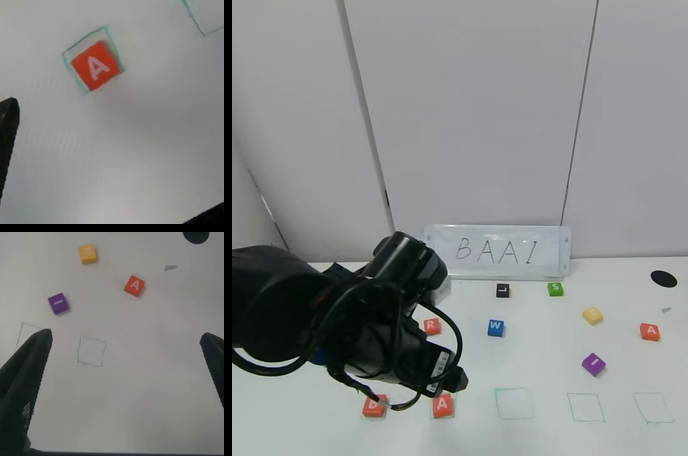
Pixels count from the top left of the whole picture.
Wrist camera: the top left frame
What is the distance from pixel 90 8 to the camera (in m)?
0.23

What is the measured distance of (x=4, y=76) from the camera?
0.775 ft

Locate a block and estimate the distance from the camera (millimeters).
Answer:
(95, 66), 229 millimeters

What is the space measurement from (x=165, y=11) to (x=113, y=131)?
110 mm

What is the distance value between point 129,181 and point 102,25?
144 millimetres

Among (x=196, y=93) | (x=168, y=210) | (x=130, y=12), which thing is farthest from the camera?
(x=168, y=210)

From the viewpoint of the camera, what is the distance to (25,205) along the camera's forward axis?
0.27 meters

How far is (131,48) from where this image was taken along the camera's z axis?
0.24m

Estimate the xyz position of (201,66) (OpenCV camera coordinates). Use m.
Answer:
(0.077, -0.039, 0.254)

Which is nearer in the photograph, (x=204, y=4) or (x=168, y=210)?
(x=204, y=4)

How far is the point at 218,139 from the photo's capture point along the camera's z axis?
27.3 cm

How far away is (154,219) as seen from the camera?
0.941 feet

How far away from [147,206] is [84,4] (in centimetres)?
19.5

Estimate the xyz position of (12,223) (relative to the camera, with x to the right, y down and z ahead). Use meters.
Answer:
(-0.096, 0.108, 0.271)

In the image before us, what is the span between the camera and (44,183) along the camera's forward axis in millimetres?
264

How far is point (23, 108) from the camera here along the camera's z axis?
0.24m

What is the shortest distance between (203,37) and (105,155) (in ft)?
0.44

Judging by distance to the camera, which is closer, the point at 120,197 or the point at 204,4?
the point at 204,4
